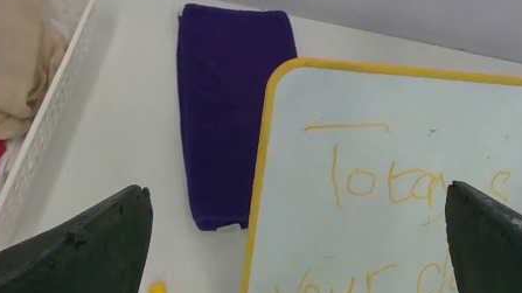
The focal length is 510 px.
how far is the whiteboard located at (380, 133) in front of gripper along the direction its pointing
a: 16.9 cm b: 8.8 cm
a
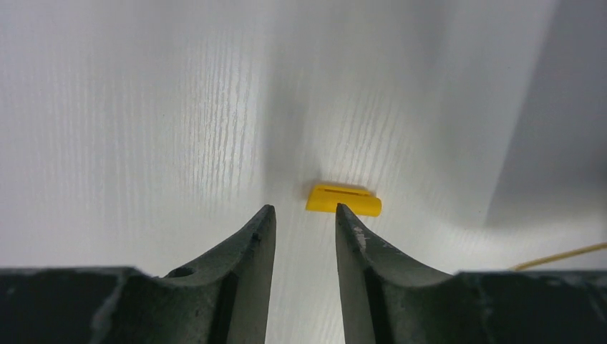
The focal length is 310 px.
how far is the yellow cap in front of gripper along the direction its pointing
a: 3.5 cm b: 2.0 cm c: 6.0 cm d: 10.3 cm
b
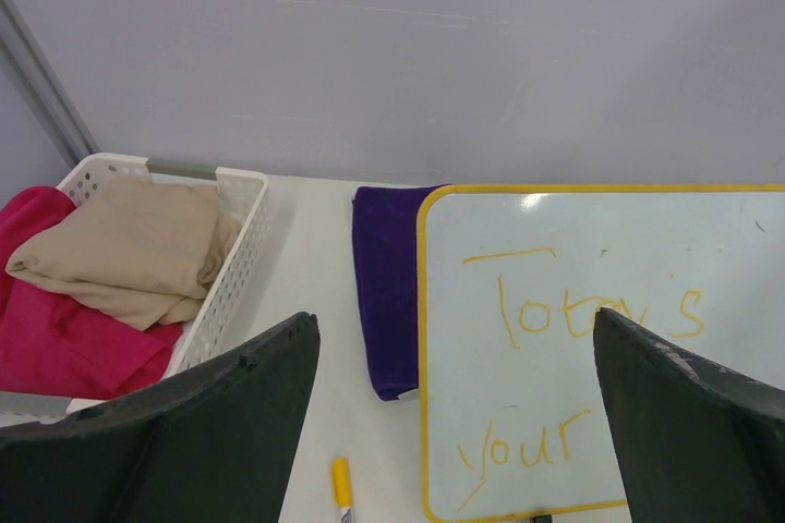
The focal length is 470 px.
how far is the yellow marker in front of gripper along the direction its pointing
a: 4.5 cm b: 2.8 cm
a
